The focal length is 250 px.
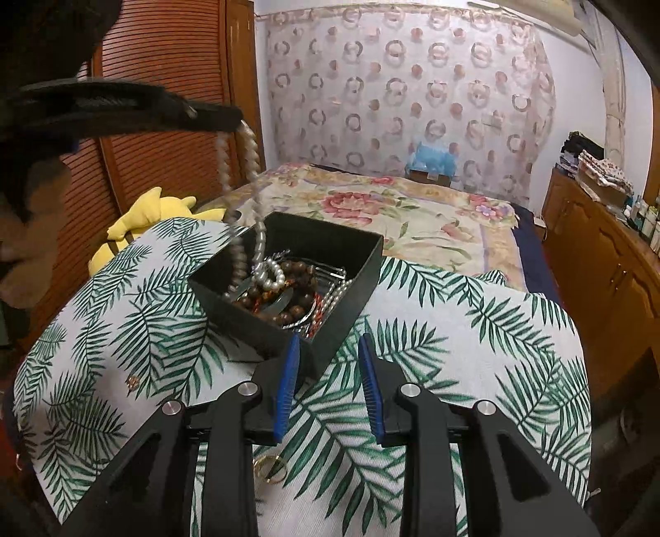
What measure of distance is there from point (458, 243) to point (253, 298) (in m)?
0.812

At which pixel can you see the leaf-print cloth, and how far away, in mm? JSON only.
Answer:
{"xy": [454, 351], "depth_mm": 192}

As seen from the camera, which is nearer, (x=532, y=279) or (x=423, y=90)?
(x=532, y=279)

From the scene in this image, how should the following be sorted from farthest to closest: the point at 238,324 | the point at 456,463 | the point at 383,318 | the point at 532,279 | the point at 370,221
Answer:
1. the point at 370,221
2. the point at 532,279
3. the point at 383,318
4. the point at 238,324
5. the point at 456,463

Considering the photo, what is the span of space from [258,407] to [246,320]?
0.110 meters

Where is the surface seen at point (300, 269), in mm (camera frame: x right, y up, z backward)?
(-24, 8, -222)

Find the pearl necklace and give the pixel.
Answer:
(252,153)

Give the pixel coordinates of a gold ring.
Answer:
(270,467)

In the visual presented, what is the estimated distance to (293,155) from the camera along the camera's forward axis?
83.44 inches

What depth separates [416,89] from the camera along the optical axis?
4.557 ft

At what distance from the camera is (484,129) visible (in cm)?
134.8

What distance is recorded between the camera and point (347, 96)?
160.9 cm

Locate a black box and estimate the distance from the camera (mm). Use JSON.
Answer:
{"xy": [351, 289], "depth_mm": 180}

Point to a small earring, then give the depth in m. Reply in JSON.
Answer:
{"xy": [133, 381], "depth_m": 0.173}

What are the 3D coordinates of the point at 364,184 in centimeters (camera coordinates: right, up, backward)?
(18.6, 48.4, -123.7)

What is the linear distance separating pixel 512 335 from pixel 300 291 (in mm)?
210

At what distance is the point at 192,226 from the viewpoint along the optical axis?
38.2 cm

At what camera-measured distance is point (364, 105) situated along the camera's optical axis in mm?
1612

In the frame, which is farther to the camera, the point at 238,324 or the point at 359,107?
the point at 359,107

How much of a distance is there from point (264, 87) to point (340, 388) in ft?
8.037

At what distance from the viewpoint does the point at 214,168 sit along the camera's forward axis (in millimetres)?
1119

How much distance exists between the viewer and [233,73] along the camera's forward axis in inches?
37.31

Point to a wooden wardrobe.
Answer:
(165, 55)
